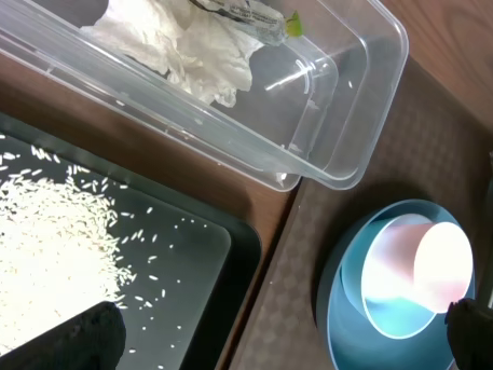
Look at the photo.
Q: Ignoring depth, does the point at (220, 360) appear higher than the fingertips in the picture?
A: No.
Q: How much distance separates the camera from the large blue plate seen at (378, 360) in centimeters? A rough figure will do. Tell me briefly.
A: About 38 centimetres.
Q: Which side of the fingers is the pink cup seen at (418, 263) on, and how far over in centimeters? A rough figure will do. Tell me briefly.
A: About 11 centimetres right, I think.
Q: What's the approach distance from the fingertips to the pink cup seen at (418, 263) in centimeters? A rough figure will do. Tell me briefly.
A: Roughly 16 centimetres ahead of the tips.
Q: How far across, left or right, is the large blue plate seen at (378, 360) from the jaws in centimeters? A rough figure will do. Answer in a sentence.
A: I'd say 10 centimetres right.
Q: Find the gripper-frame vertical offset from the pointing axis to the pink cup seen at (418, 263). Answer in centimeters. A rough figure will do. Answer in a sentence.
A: You'd move 10 centimetres down.
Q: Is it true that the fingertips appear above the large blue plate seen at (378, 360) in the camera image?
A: Yes.
